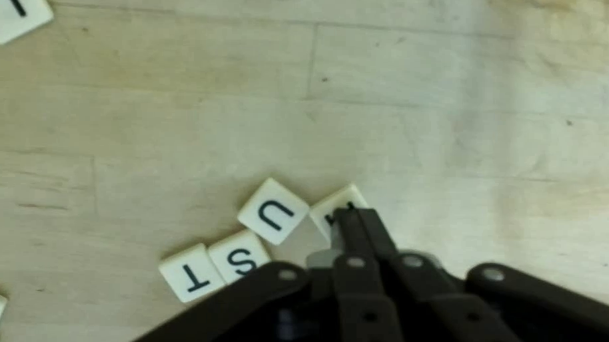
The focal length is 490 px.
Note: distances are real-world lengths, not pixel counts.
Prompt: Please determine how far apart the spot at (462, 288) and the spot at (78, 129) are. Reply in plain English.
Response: Around 123 mm, point to point.

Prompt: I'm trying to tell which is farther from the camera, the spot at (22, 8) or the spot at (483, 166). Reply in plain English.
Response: Farther: the spot at (483, 166)

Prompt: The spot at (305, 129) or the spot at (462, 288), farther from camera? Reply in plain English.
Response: Looks like the spot at (305, 129).

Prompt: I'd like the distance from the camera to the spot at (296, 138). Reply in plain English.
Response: Depth: 162 mm.

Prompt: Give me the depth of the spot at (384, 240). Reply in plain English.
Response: I'd say 145 mm.

